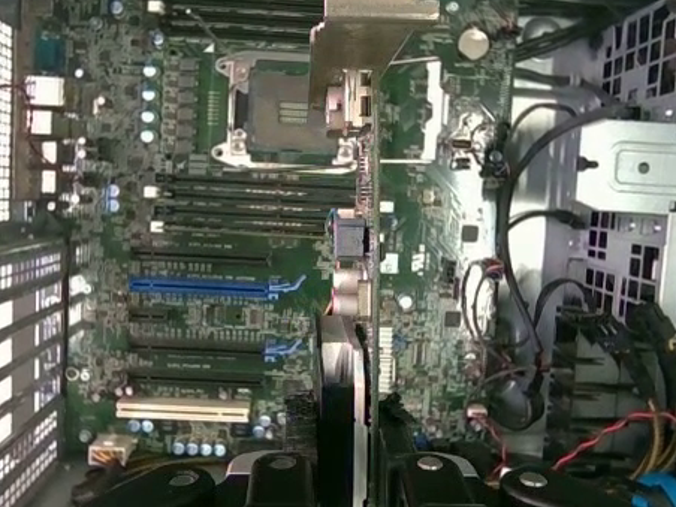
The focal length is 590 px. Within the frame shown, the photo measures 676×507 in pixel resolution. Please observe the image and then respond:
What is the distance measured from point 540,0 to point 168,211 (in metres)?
0.28

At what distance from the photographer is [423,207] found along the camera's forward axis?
1.274 feet

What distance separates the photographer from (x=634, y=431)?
0.33 metres

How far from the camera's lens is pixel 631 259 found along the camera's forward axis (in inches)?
13.95

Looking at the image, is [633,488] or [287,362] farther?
[287,362]

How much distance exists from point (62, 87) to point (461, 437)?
34.0 cm

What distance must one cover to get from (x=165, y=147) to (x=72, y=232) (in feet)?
0.27

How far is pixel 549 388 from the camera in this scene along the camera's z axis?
364 millimetres

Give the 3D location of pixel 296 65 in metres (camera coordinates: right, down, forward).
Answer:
(-0.026, -0.121, 0.373)

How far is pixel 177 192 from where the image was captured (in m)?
0.37

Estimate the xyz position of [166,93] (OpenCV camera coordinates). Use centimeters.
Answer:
(-10.9, -10.2, 36.9)

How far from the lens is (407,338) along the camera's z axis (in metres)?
0.40

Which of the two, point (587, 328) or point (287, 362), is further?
point (287, 362)

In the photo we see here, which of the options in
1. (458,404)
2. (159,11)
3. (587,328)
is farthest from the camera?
(458,404)

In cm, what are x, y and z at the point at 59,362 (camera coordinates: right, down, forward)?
(-18.1, 7.1, 37.7)

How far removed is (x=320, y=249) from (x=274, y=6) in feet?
0.52

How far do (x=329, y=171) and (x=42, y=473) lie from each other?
25.9cm

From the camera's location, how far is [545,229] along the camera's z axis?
0.41 m

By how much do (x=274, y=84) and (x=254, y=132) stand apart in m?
0.03

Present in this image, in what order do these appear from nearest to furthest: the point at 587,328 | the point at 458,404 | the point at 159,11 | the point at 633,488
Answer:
the point at 633,488
the point at 587,328
the point at 159,11
the point at 458,404

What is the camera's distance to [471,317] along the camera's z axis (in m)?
0.40

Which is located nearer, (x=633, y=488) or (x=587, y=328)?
(x=633, y=488)

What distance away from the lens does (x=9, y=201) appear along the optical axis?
33.5 cm
